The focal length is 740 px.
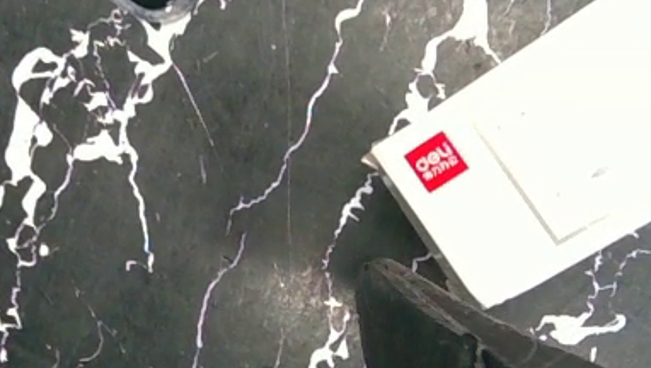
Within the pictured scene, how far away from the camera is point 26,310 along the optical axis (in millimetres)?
266

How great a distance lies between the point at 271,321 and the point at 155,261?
46mm

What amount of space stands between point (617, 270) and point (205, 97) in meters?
0.137

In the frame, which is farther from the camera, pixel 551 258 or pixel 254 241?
pixel 254 241

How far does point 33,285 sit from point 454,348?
0.207m

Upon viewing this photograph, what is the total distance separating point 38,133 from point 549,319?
183 mm

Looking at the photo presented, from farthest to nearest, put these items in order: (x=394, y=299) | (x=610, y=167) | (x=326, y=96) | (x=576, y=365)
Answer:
(x=326, y=96) → (x=610, y=167) → (x=394, y=299) → (x=576, y=365)

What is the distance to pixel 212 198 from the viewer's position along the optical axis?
251mm

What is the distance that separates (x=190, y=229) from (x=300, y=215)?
0.129 feet

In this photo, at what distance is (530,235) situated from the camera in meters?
0.204

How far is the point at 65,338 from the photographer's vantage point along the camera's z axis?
26.5cm

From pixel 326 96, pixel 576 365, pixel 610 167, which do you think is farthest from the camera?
pixel 326 96

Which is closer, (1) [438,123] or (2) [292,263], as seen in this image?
(1) [438,123]

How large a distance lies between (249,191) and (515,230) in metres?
0.087

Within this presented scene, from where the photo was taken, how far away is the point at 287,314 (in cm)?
25.1

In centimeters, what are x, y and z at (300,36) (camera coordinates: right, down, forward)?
(-0.9, -4.8, 24.2)

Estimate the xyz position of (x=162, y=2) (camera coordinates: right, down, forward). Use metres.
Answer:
(-0.054, -0.060, 0.239)

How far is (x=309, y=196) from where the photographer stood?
9.71 inches

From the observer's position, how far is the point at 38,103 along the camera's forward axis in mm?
258

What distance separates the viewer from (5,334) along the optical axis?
26.8 cm

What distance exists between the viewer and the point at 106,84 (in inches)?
9.99

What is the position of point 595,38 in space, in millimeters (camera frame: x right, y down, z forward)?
(66, -36, 199)

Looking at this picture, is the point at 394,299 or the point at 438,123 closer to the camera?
the point at 394,299
